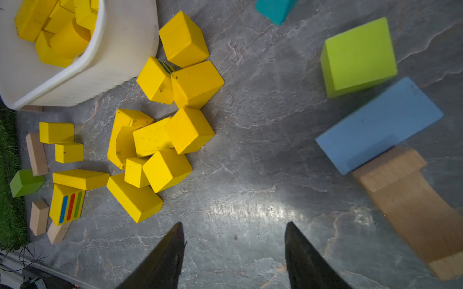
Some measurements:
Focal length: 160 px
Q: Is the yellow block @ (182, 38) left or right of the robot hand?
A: Left
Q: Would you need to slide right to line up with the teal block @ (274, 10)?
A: Yes
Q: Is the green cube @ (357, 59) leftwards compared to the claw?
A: No
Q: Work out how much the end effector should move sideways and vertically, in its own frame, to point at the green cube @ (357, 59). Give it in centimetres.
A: Right 7.1 centimetres and up 8.5 centimetres
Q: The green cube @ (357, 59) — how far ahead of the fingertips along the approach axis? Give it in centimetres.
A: 4.0 centimetres
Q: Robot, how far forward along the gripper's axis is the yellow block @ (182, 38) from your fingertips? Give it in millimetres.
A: 99 millimetres
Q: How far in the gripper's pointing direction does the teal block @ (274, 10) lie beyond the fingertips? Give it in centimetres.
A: 9.9 centimetres
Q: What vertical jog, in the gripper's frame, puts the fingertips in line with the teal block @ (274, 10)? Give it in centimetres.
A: Up 11.7 centimetres
